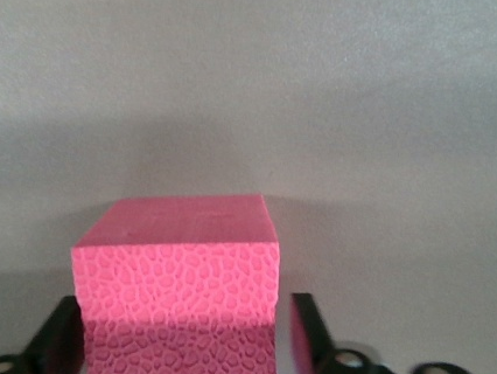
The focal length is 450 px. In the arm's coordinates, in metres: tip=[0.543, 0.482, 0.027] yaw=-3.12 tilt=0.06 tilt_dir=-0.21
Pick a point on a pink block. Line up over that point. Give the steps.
Pink block: pixel (176, 275)
Spot straight below the gripper: (187, 310)
Offset right in the picture: about 0.001 m
Offset up in the picture: about 0.024 m
Picture right, in the arm's axes = (cos(yaw), sin(yaw)) = (cos(-3.12), sin(-3.12)) = (-1.000, -0.022)
Picture up, in the arm's axes = (-sin(yaw), cos(yaw)) = (0.022, -1.000)
Move = offset right * picture right + offset up * picture up = 0.001 * (-1.000, -0.022) + 0.024 * (0.022, -1.000) = (0.000, -0.024) m
New position = tip + move = (0.543, 0.482) + (0.000, -0.024) = (0.543, 0.458) m
Distance to move = sqrt(0.000^2 + (-0.024)^2) = 0.024 m
Already lined up (within 0.02 m)? 0.024 >= 0.02, so no
